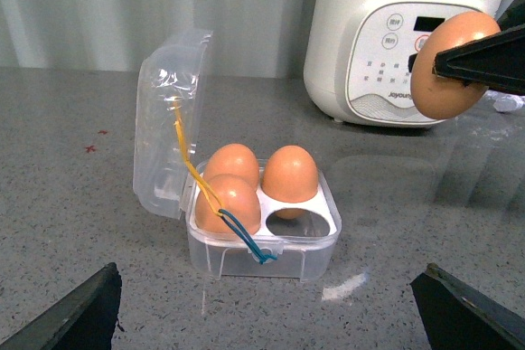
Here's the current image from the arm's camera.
<question>How far ahead, along the approach direction, is the box at (262, 241) from the gripper fingers?
(A) 21 mm (B) 96 mm (C) 45 mm</question>
<answer>(B) 96 mm</answer>
